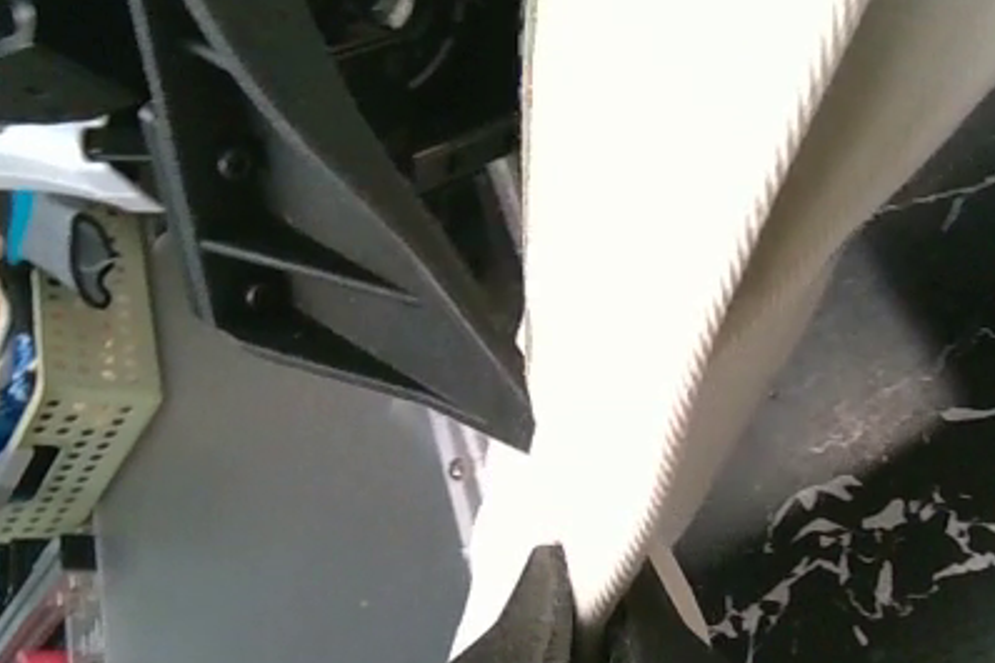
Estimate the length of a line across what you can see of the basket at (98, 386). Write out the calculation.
True span ≈ 7.9 cm
Edges: (35, 374), (156, 405)
Apparent span = sqrt((156 - 35)^2 + (405 - 374)^2) = 125 px
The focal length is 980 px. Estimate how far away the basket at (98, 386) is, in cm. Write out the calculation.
Distance = focal length * true span / apparent span = 980 * 7.9 / 125 = 61.9 cm
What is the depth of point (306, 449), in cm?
53.9
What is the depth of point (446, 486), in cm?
44.1
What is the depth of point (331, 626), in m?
0.494
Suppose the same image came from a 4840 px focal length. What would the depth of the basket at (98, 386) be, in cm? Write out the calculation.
Distance = focal length * true span / apparent span = 4840 * 7.9 / 125 = 305.9 cm
